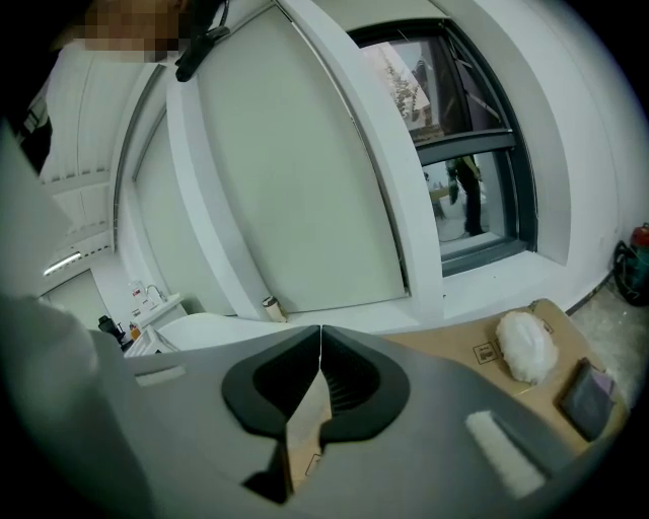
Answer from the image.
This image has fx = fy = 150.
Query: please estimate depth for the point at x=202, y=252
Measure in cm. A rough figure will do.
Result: Roughly 102 cm.
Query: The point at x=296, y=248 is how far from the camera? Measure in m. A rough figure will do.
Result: Roughly 0.76 m.
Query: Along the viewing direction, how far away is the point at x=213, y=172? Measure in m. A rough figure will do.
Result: Roughly 0.72 m.
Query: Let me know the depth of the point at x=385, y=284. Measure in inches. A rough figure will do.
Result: Roughly 27 in.
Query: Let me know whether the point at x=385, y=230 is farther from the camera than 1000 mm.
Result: No.
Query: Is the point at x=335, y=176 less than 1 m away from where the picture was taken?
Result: Yes.
